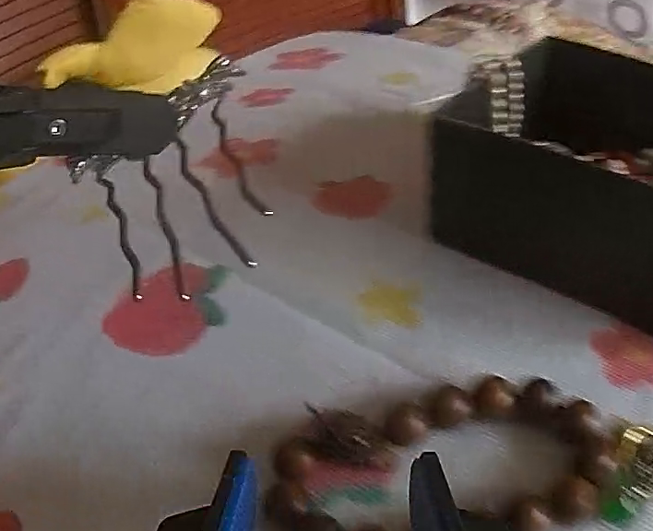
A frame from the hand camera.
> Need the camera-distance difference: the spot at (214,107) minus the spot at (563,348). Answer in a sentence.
The extra depth of the spot at (214,107) over the spot at (563,348) is 0.180 metres.
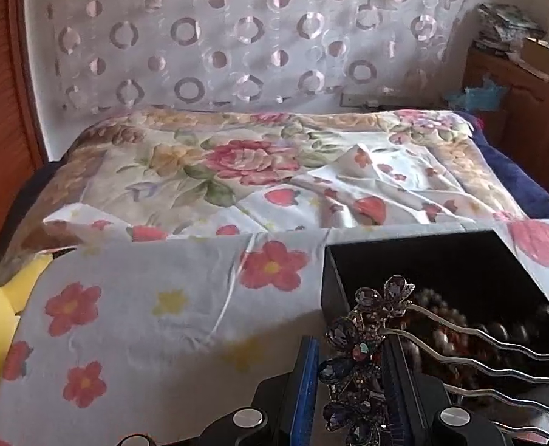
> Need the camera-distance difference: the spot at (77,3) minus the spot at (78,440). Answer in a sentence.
The extra depth of the spot at (77,3) over the spot at (78,440) is 1.322 metres.
